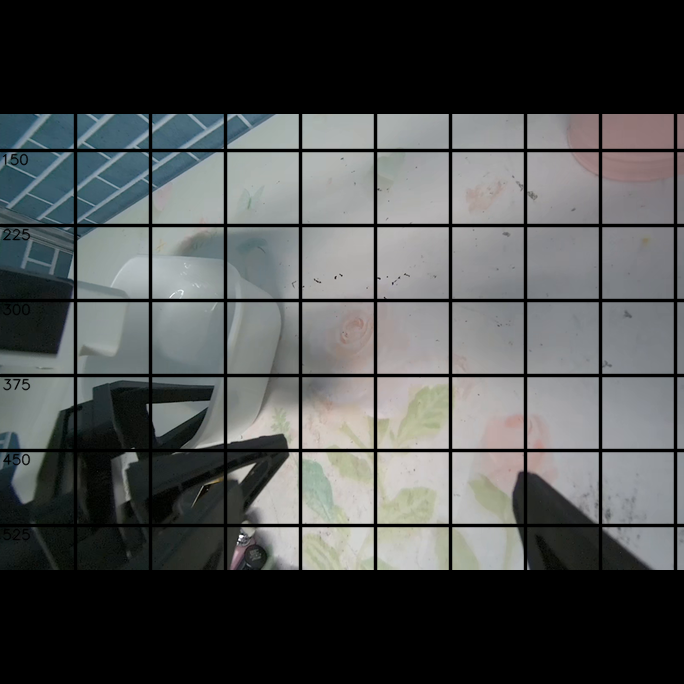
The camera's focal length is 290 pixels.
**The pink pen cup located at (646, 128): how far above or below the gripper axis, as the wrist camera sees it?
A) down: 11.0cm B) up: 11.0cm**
B

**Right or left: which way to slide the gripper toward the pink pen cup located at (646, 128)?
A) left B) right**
B

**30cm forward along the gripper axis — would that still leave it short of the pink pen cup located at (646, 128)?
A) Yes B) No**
B

